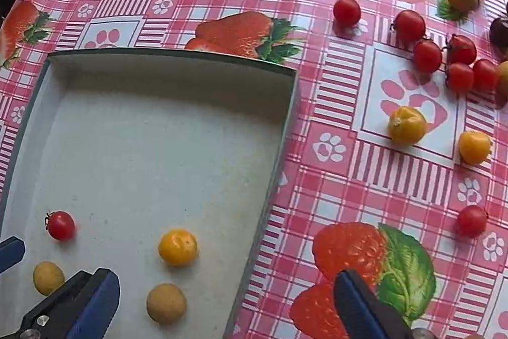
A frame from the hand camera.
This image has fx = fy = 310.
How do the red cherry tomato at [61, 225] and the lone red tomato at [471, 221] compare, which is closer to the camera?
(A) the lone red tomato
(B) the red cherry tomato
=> A
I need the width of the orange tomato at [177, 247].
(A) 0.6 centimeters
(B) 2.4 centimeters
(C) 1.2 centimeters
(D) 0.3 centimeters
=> B
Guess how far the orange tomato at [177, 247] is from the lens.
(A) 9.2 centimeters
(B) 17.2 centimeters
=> B
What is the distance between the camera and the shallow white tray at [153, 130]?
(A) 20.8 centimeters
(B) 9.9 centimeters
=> A
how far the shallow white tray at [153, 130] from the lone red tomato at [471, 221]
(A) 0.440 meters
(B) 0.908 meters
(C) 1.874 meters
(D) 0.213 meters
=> D
